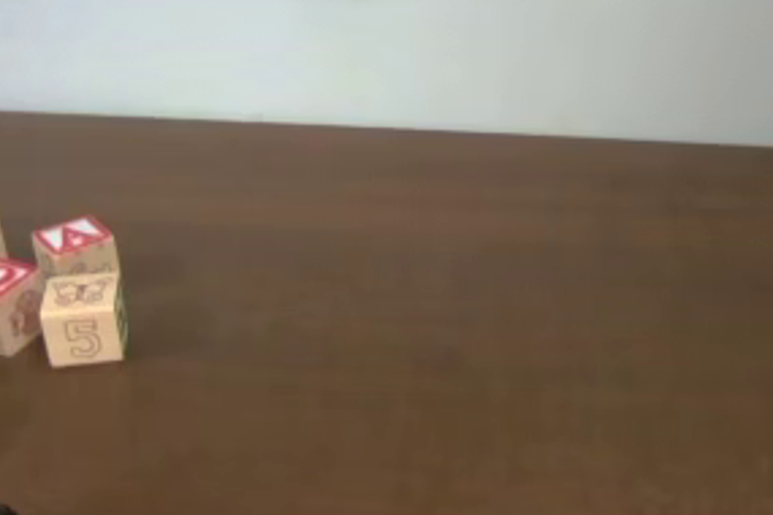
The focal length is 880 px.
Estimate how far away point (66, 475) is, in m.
0.339
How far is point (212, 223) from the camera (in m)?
0.517
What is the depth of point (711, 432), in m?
0.375
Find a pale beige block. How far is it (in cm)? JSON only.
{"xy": [82, 299], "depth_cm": 38.9}
